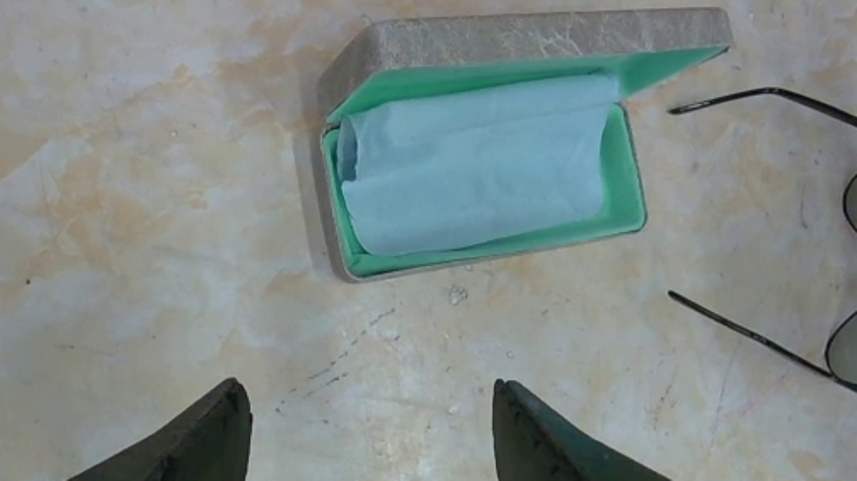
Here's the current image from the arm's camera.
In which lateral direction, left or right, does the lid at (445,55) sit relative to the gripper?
right
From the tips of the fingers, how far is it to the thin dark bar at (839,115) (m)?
0.40 m
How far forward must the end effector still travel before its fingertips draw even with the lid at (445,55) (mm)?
122 mm
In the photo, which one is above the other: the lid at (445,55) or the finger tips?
the lid at (445,55)
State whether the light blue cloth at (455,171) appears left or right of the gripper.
right
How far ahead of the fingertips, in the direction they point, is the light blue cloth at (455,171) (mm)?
162 mm
